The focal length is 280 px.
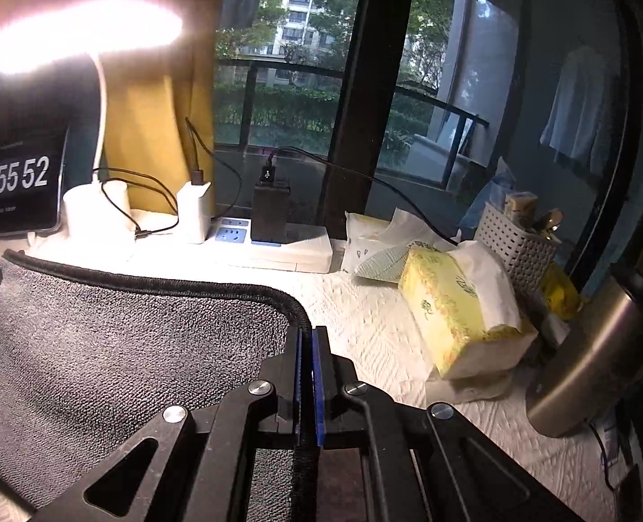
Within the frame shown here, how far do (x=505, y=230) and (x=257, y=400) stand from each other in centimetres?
33.1

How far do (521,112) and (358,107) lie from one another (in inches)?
75.86

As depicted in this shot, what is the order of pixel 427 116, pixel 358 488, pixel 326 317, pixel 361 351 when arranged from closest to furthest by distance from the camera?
pixel 358 488
pixel 361 351
pixel 326 317
pixel 427 116

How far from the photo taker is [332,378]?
83mm

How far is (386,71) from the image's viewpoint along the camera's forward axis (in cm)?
33.4

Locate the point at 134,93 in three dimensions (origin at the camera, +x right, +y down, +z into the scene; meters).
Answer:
(-0.204, -0.187, 0.211)

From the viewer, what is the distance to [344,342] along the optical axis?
0.776 feet

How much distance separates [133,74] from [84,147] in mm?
171

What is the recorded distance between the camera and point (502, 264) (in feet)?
0.657

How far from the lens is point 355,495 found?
0.125 metres

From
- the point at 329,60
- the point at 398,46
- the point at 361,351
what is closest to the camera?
the point at 361,351

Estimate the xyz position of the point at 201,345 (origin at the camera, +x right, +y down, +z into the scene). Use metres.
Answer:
(-0.070, 0.049, 0.145)

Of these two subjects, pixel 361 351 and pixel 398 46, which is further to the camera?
pixel 398 46

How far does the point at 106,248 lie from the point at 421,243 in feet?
1.214

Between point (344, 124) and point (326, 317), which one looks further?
point (344, 124)

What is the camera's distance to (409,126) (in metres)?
2.163

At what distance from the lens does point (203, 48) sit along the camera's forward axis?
0.218m

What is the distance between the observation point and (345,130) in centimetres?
38.8

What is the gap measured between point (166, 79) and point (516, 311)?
380mm

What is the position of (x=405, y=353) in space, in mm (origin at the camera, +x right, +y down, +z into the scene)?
(78, 84, 237)

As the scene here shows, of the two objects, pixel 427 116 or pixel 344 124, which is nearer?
pixel 344 124

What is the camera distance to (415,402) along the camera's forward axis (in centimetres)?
19.3

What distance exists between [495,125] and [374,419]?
223.2 centimetres
